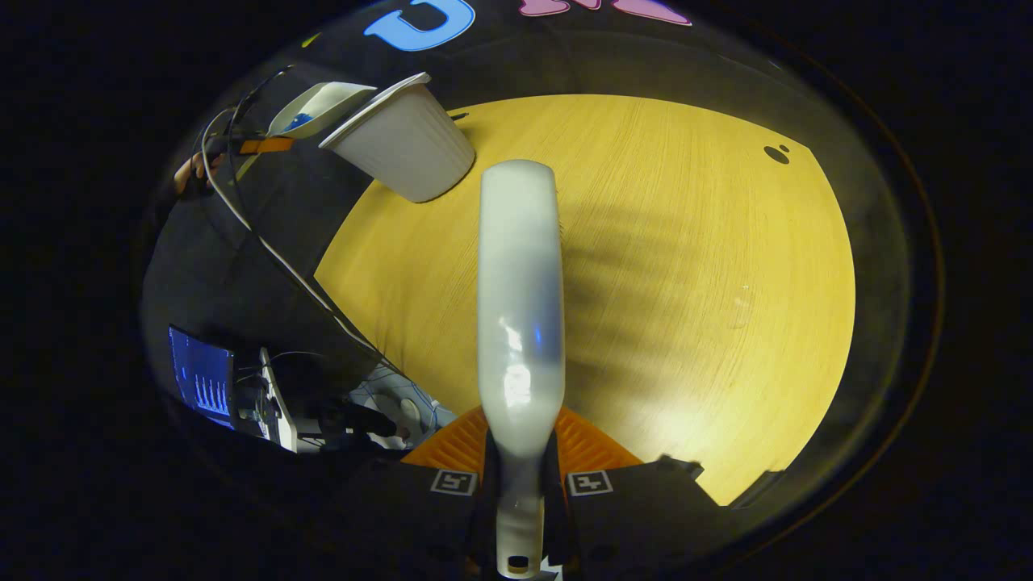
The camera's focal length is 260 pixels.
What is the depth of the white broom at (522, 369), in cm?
10.6
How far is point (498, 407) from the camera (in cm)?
9.5
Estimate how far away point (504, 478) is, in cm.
8.9
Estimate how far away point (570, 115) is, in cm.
37.3
